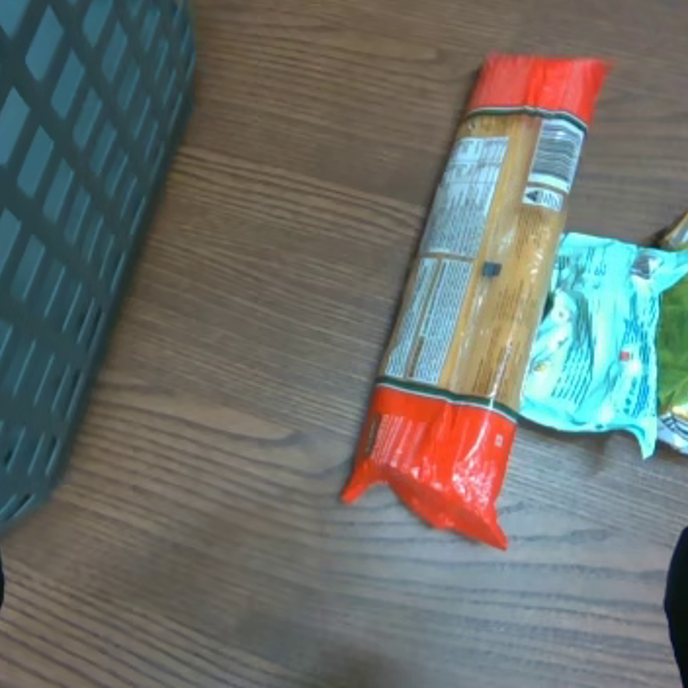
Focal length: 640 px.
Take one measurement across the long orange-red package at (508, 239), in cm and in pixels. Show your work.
Real size ~ 28.1 cm
Endpoints: (424, 519), (562, 60)
Size in the image = sqrt((562 - 424)**2 + (519 - 60)**2) = 479 px
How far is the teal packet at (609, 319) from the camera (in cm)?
36.3
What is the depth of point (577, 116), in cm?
37.1
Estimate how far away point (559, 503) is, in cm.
35.1
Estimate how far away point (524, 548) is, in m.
0.346
